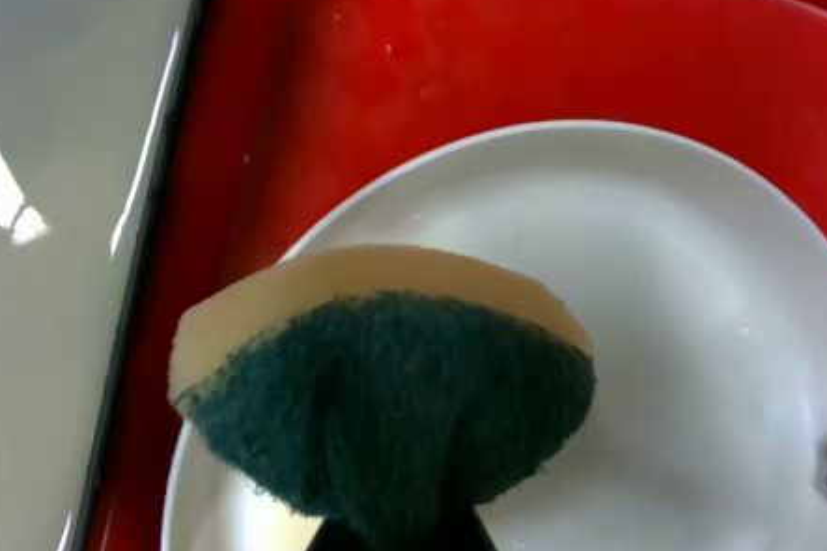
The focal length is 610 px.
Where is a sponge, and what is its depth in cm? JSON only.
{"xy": [381, 380], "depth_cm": 6.9}
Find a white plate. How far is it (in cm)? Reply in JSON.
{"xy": [676, 527], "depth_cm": 17.2}
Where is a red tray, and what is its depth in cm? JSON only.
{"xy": [374, 56], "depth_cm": 14.2}
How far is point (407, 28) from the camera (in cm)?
14.3
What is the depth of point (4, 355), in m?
0.13
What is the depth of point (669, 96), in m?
0.16
